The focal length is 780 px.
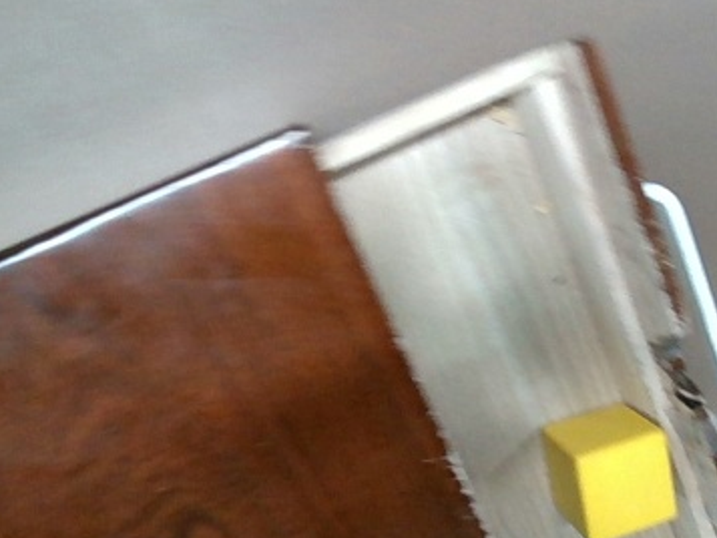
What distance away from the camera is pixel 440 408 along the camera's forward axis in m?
0.406

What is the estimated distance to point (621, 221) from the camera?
34.7cm

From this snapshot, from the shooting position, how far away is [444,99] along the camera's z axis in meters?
0.341

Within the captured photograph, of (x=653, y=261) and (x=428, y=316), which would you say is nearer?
(x=653, y=261)

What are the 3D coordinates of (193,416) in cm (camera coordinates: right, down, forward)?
(-6.0, 5.4, 29.4)

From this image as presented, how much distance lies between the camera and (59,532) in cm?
29.5

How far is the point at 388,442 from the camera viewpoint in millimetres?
306

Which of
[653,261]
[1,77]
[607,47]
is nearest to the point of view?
[653,261]

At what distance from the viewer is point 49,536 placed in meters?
0.295

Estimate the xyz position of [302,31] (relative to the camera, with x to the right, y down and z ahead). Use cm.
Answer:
(-3.3, -14.4, 48.0)

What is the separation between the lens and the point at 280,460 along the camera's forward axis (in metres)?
0.302

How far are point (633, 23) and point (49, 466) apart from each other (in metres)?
0.432

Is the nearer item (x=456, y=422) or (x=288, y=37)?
(x=456, y=422)

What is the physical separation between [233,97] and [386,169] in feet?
0.471

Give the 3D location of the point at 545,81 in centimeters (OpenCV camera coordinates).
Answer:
(8.3, -8.4, 34.1)

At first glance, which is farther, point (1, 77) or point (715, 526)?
point (1, 77)

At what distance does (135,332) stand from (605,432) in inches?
9.27

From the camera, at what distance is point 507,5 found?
19.37 inches

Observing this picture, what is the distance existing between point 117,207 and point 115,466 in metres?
0.094

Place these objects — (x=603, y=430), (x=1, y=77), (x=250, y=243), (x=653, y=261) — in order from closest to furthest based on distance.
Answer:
1. (x=250, y=243)
2. (x=653, y=261)
3. (x=603, y=430)
4. (x=1, y=77)

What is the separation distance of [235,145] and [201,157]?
2.2cm

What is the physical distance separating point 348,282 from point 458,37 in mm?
258

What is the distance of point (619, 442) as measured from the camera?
0.370 m
